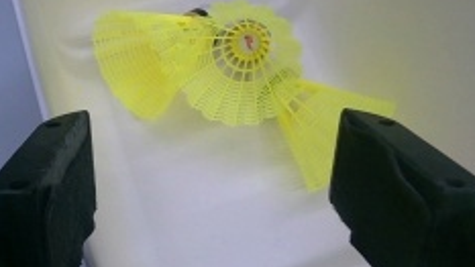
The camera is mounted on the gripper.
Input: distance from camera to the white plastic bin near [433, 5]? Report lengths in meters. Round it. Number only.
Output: 0.21
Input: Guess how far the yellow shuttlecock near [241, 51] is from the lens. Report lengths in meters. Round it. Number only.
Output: 0.27
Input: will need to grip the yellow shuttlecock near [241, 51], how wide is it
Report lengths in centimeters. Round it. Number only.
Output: 6
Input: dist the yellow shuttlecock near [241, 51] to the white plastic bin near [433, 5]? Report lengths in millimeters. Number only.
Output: 104
